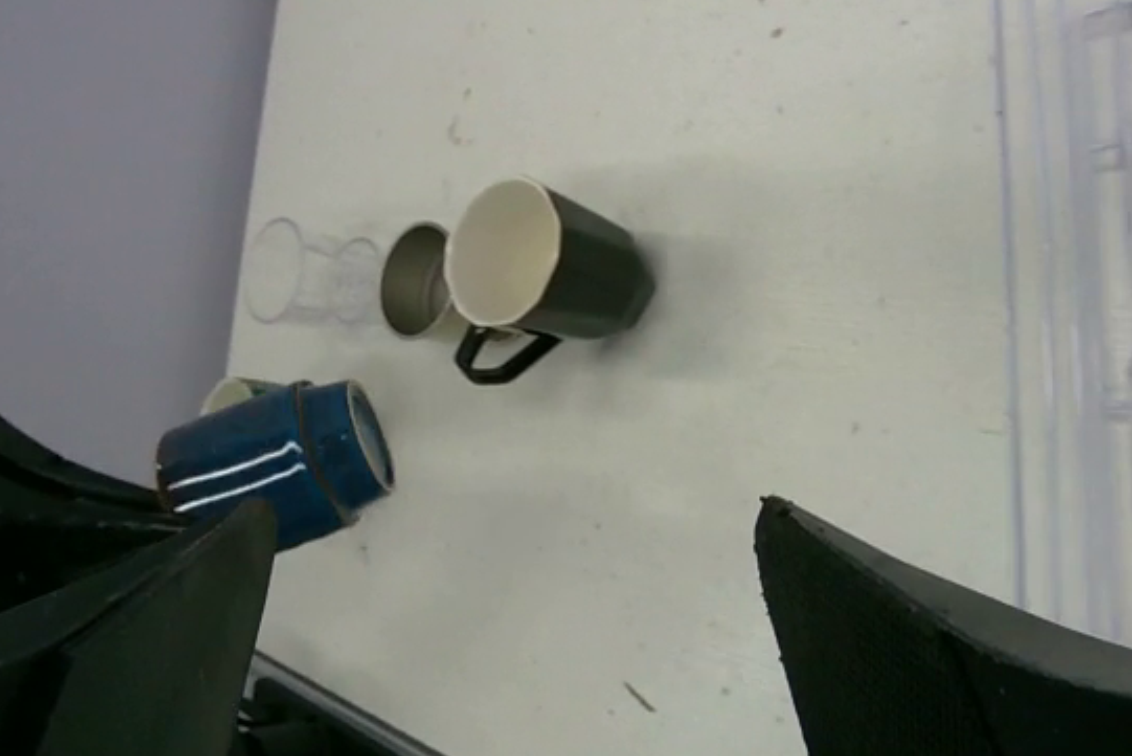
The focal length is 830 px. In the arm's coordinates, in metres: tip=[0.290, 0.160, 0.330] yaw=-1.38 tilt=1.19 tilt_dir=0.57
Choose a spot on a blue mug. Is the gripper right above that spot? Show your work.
Blue mug: at (241, 451)
Where the gripper would land: (973, 511)
Gap right in the picture ≈ -0.190 m
Gap up in the picture ≈ 0.022 m
Picture right, in the arm's axes = (cos(yaw), sin(yaw)) = (cos(-1.38), sin(-1.38)) = (0.190, -0.982)
Picture up, in the arm's axes = (-sin(yaw), cos(yaw)) = (0.982, 0.190)
Move = gap right * picture right + gap up * picture up = -0.190 * (0.190, -0.982) + 0.022 * (0.982, 0.190) = (-0.014, 0.191) m
Target = tip + move = (0.290, 0.160) + (-0.014, 0.191) = (0.276, 0.351) m
Length of the move = sqrt((-0.014)^2 + 0.191^2) = 0.192 m
Lined up (within 0.02 m)? 0.192 >= 0.02, so no
